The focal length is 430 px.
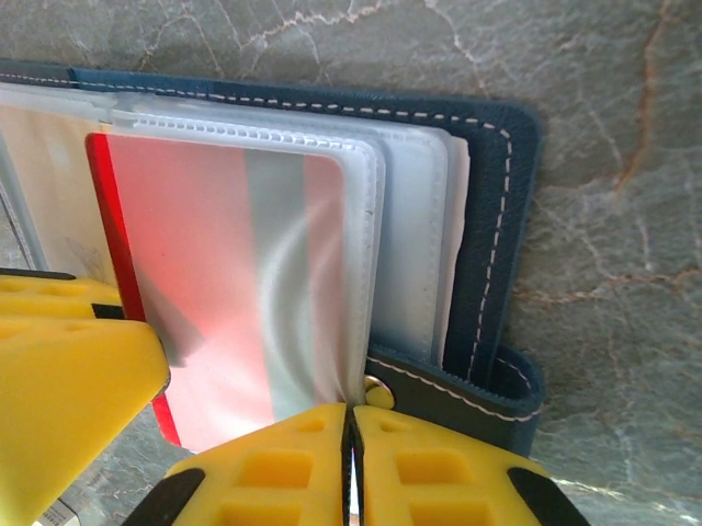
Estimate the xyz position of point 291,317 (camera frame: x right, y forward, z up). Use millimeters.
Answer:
(-13, 84, -11)

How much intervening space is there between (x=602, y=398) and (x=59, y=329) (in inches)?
3.99

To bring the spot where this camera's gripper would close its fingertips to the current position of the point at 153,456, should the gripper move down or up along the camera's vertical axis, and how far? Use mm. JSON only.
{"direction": "down", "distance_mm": 47}

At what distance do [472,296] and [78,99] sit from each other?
103 mm

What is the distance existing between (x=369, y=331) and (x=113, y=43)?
86 millimetres

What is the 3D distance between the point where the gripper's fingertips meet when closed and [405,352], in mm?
25

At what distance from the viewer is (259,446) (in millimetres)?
70

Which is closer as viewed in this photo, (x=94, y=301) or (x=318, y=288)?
(x=318, y=288)

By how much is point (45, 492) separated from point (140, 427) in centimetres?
10.5

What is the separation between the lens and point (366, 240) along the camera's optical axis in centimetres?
6.9

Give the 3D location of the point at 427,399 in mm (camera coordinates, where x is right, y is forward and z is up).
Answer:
(13, 75, -25)

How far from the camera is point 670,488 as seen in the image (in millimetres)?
73

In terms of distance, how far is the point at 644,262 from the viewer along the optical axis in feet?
0.202

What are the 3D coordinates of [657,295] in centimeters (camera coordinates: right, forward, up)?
(4.4, 6.2, -0.5)

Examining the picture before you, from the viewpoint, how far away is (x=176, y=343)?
0.103m

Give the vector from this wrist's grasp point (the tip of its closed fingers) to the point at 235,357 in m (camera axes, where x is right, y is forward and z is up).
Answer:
(-0.028, 0.004, 0.013)

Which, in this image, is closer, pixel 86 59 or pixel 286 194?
pixel 286 194

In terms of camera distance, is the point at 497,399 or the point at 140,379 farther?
the point at 140,379

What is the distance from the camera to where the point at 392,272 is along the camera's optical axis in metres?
0.073

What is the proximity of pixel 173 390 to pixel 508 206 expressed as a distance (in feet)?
0.313

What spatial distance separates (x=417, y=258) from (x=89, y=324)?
0.226ft

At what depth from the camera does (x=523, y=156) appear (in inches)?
2.43

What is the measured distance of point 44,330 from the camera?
0.268 feet

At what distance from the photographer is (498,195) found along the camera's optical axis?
6.5 centimetres

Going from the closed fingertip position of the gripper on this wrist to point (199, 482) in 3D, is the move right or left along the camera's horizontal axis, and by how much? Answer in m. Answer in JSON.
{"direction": "left", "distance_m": 0.022}
